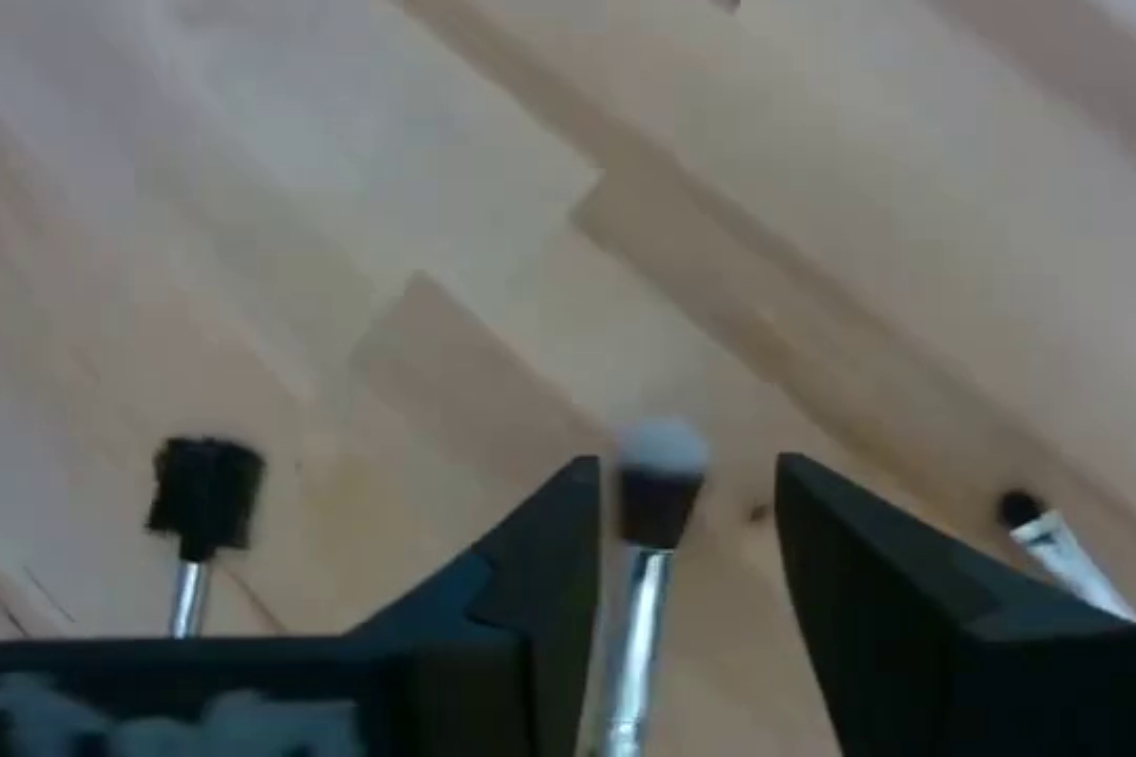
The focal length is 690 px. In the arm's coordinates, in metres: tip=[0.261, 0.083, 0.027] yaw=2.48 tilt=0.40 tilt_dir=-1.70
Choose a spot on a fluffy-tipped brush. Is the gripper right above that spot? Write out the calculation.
Fluffy-tipped brush: pixel (644, 551)
Going straight down, the gripper lands at: (723, 456)
Gap right in the picture ≈ -0.016 m
Gap up in the picture ≈ -0.020 m
Picture right, in the arm's axes = (cos(yaw), sin(yaw)) = (cos(2.48), sin(2.48)) = (-0.789, 0.614)
Picture up, in the arm's axes = (-sin(yaw), cos(yaw)) = (-0.614, -0.789)
Move = gap right * picture right + gap up * picture up = -0.016 * (-0.789, 0.614) + (-0.020) * (-0.614, -0.789) = (0.025, 0.006) m
New position = tip + move = (0.261, 0.083) + (0.025, 0.006) = (0.286, 0.089) m
Distance to move = sqrt(0.025^2 + 0.006^2) = 0.026 m
Lined up (within 0.02 m)? 0.026 >= 0.02, so no
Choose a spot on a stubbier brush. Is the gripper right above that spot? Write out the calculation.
Stubbier brush: pixel (194, 522)
Going straight down, the gripper lands at: (723, 456)
Gap right in the picture ≈ -0.126 m
Gap up in the picture ≈ -0.020 m
Picture right, in the arm's axes = (cos(yaw), sin(yaw)) = (cos(2.48), sin(2.48)) = (-0.789, 0.614)
Picture up, in the arm's axes = (-sin(yaw), cos(yaw)) = (-0.614, -0.789)
Move = gap right * picture right + gap up * picture up = -0.126 * (-0.789, 0.614) + (-0.020) * (-0.614, -0.789) = (0.112, -0.062) m
New position = tip + move = (0.261, 0.083) + (0.112, -0.062) = (0.373, 0.021) m
Distance to move = sqrt(0.112^2 + (-0.062)^2) = 0.128 m
Lined up (within 0.02 m)? 0.128 >= 0.02, so no
